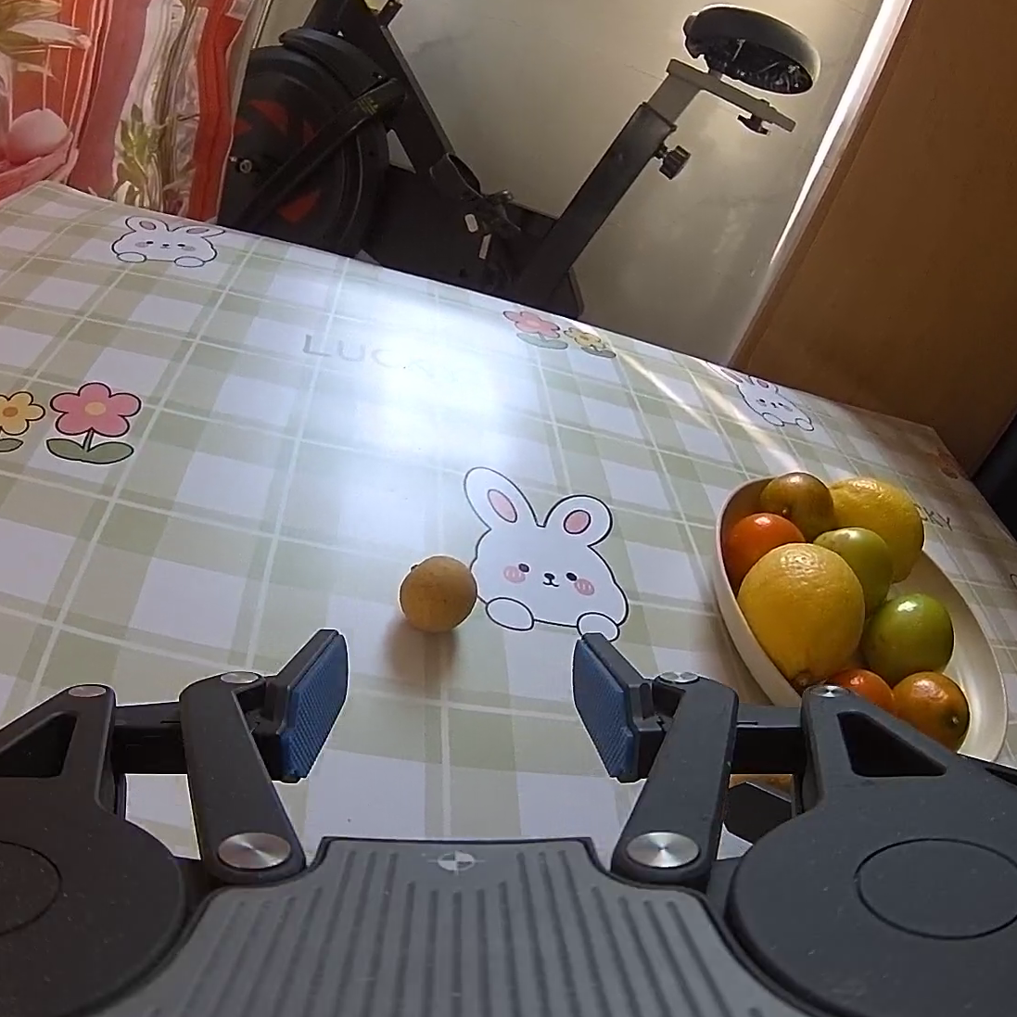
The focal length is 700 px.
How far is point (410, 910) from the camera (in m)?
0.05
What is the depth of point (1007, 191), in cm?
46.7
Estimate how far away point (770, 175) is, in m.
1.16
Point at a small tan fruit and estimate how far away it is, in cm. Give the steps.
Pixel: (438, 591)
Edge pixels: (407, 619), (468, 568)
Apparent size = √((468 − 407)² + (619 − 568)²) = 80 px
Real size ≈ 2.7 cm
Distance = focal length × real size / apparent size = 700 × 2.7 / 80 = 23.6 cm
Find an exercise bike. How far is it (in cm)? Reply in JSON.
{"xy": [310, 176], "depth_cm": 109.7}
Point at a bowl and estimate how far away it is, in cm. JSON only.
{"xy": [973, 669], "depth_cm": 28.6}
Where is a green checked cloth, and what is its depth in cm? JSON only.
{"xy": [103, 444], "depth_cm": 25.5}
